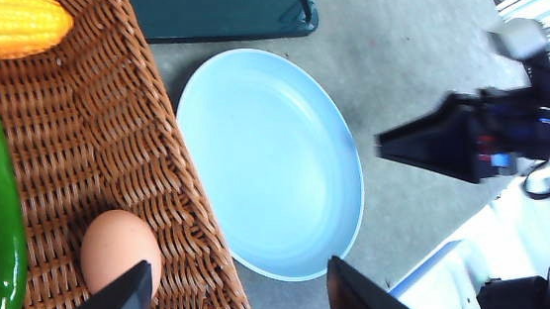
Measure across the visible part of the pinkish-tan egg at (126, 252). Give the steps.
True size ≈ 4.5 cm
Endpoints: (81, 251), (161, 253)
Size in the image = √((161 − 81)² + (253 − 251)²) = 80 px
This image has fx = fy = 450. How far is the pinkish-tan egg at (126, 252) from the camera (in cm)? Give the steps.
Depth = focal length × true size / size in the image = 450 × 4.5 / 80 = 25.3 cm
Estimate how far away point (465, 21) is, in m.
0.771
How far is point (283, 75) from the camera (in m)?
0.433
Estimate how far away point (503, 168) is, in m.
0.369
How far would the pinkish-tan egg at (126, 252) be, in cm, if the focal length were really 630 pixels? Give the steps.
Depth = focal length × true size / size in the image = 630 × 4.5 / 80 = 35.4 cm
